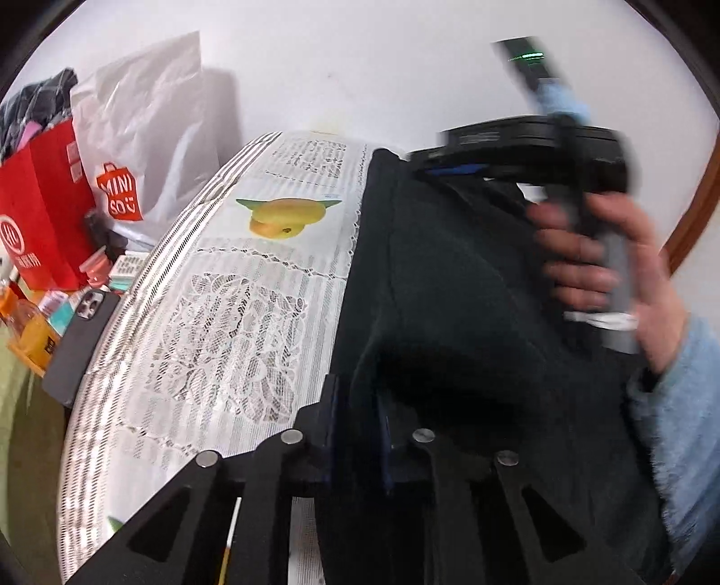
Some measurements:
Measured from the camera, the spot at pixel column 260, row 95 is twenty-nine centimetres away.
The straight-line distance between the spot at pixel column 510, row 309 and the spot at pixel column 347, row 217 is fourteen centimetres.
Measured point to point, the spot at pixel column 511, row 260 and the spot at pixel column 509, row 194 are seventeen centimetres apart.
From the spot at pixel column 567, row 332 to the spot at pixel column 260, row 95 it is forty-seven centimetres.
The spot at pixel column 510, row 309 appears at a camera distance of sixteen centimetres.
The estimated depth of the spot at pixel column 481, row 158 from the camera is sixteen centimetres.
